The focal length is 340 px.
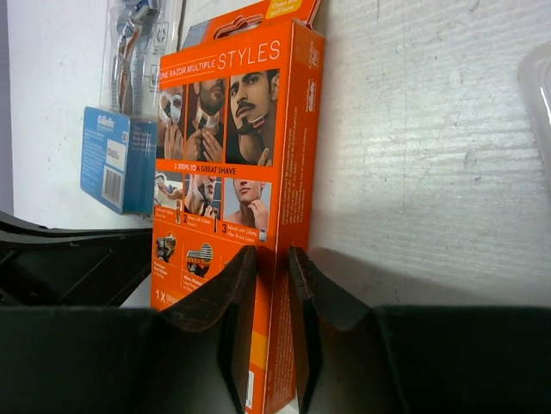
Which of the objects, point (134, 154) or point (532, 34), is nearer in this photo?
point (532, 34)

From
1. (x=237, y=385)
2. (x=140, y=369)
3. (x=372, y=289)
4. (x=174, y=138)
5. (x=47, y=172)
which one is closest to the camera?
(x=140, y=369)

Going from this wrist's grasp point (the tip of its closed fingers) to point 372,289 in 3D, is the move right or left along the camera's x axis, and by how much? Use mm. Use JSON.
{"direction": "right", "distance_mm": 44}

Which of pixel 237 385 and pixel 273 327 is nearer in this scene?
pixel 237 385

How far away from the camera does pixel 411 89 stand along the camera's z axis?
0.127 meters

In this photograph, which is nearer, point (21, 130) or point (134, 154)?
point (134, 154)

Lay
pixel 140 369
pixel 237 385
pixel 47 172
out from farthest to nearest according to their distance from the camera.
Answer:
pixel 47 172 > pixel 237 385 > pixel 140 369

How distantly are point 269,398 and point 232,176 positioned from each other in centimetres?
10.4

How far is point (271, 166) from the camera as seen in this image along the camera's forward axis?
143 mm

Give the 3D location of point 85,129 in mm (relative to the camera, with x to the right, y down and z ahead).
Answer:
(-157, -63, 280)

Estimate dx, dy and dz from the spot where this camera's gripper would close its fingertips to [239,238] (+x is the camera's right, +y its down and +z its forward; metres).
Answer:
(-0.013, -0.004, 0.007)

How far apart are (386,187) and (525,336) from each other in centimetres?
10.8

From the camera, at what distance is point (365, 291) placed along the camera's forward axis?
14.3 cm

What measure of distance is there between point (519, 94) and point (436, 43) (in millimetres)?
34

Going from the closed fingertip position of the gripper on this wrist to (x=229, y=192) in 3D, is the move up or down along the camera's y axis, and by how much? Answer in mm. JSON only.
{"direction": "up", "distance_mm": 25}

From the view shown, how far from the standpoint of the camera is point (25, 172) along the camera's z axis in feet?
1.602

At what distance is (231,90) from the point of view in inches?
6.17

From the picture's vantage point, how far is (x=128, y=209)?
247 millimetres

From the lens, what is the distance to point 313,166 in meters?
0.156

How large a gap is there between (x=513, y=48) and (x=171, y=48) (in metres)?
0.199

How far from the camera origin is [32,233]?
20.8 cm

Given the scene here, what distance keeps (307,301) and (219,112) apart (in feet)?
0.361

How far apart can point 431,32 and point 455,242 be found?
0.250ft

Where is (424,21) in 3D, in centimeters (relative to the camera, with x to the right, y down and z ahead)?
(5.5, -6.8, 12.4)

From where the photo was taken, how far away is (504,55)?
10.8 centimetres

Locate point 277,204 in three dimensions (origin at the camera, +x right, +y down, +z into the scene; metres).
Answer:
(0.002, 0.000, 0.142)

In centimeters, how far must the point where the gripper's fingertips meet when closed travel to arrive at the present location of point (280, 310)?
2.9
